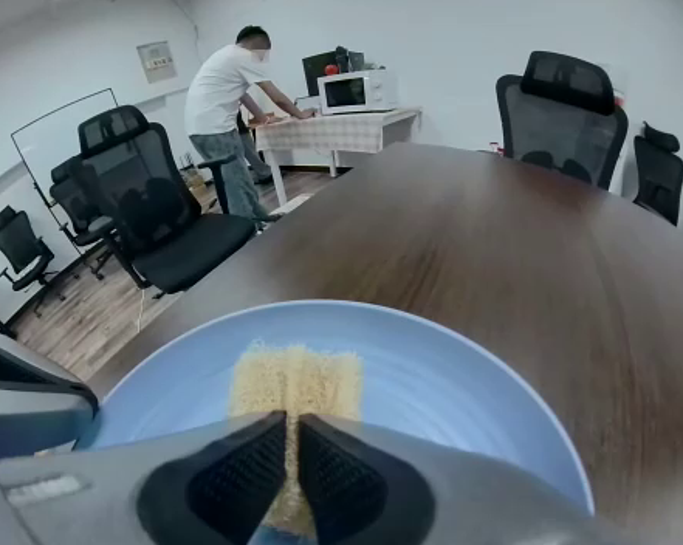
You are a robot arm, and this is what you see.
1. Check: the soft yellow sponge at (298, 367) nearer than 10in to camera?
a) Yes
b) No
a
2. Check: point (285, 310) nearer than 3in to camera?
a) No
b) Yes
a
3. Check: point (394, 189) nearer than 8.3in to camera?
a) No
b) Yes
a
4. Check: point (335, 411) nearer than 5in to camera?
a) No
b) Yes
b
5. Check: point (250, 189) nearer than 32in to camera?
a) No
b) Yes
a
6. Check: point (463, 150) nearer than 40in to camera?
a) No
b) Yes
b
